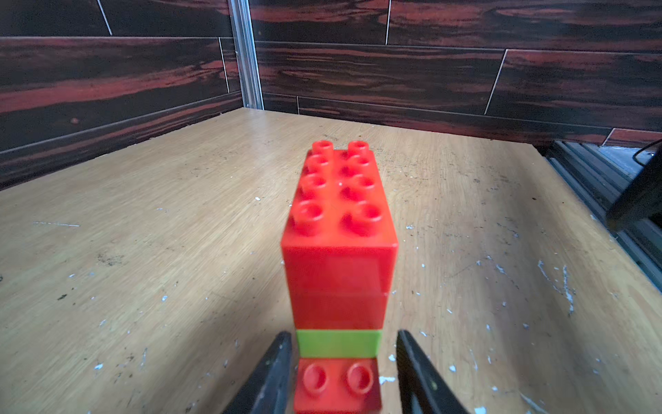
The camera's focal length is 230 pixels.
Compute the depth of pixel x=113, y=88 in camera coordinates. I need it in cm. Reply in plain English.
The distance from the camera to pixel x=113, y=88 is 36.6 cm.

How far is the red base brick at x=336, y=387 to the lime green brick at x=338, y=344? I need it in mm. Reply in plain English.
As the crow flies, the red base brick at x=336, y=387 to the lime green brick at x=338, y=344 is 14 mm.

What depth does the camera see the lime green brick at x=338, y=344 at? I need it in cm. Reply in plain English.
From where the picture was taken, the lime green brick at x=338, y=344 is about 8.3 cm away.

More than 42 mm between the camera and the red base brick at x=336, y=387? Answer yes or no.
yes

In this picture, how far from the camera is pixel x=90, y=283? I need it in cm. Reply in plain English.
Seen from the camera, pixel x=90, y=283 lies at a depth of 18.3 cm.

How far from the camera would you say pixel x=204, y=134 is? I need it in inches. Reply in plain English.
The estimated depth of pixel x=204, y=134 from the camera is 18.0 in.

